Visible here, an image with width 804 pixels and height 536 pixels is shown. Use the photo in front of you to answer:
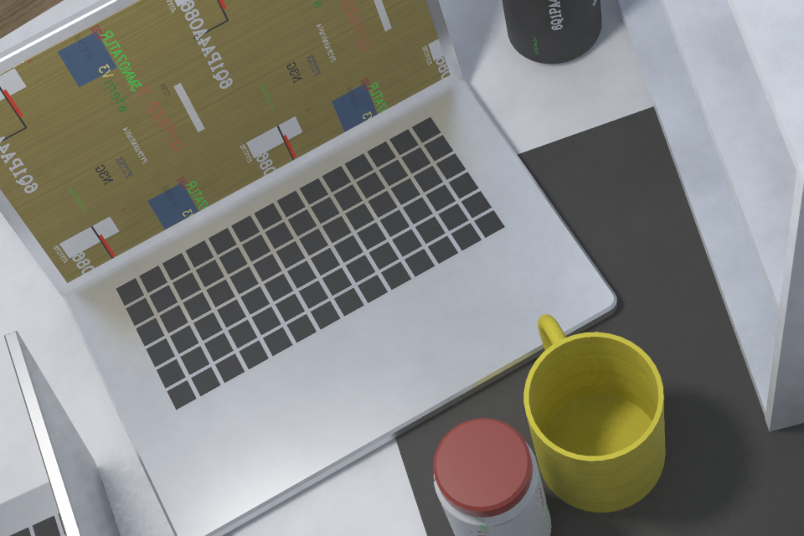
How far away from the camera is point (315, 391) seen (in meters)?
1.03

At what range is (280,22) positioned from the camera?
3.346 ft

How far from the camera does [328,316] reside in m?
1.05

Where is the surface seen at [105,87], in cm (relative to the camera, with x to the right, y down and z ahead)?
(-19.6, -11.9, 99.3)

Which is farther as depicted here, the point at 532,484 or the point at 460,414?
the point at 460,414

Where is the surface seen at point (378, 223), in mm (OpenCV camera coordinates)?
(-17, -32, 1081)

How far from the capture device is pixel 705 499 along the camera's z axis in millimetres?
960

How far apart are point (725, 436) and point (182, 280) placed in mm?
398

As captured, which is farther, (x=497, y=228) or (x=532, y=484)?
(x=497, y=228)

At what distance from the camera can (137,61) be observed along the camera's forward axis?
3.249 feet

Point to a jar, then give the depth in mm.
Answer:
(490, 481), 857 mm

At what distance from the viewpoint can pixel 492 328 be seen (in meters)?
1.03

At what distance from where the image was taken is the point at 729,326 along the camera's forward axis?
1012 mm

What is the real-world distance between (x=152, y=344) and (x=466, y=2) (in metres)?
0.36

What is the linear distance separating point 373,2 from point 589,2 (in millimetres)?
161

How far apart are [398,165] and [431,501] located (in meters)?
0.26

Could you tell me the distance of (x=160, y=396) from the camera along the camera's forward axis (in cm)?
104.5

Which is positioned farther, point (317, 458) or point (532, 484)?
point (317, 458)
